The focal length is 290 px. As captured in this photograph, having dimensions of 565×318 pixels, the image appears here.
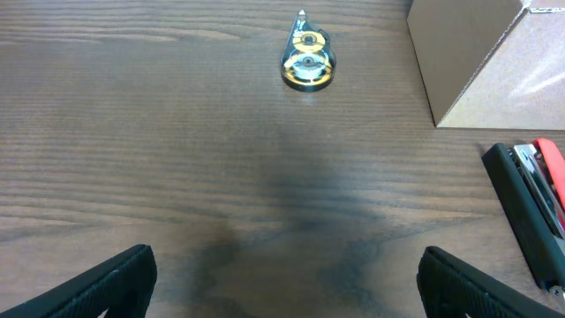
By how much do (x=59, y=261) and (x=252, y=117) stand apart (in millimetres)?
160

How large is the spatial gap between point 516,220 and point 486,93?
0.083 metres

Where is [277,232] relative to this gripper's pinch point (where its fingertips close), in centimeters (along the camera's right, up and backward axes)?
(-0.4, -1.3, -8.9)

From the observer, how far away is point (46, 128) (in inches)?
8.97

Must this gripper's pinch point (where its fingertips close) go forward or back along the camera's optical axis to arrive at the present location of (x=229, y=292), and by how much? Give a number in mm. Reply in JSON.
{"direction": "forward", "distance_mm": 72}

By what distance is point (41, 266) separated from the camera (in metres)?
0.176

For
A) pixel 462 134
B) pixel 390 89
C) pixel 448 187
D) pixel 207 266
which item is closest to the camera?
pixel 207 266

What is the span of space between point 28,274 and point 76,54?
7.87 inches

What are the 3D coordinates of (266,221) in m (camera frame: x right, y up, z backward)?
(-0.012, -0.041, -0.188)

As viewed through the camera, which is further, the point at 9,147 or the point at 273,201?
the point at 9,147

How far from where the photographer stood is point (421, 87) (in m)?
0.243

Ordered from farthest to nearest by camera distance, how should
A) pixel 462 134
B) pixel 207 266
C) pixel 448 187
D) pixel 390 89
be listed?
pixel 390 89 → pixel 462 134 → pixel 448 187 → pixel 207 266

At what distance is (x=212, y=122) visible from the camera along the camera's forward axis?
0.228m

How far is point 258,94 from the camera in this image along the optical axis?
0.241m

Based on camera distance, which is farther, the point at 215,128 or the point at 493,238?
the point at 215,128

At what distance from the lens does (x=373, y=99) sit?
23.7cm

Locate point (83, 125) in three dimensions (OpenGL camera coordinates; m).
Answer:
(-0.162, 0.027, -0.228)

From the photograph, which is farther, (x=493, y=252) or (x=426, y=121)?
(x=426, y=121)

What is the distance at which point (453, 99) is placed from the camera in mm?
198

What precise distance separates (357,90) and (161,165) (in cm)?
16.7

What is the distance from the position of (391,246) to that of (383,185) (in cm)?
4.1

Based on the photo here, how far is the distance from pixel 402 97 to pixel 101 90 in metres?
0.256

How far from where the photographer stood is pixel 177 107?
23.6cm

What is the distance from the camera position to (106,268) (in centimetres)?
7.4

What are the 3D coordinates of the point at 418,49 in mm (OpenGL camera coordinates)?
(120, 99, -256)

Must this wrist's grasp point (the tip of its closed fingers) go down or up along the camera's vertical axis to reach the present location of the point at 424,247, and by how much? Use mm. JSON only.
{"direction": "down", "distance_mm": 22}

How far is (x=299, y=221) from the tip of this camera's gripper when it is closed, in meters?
0.093
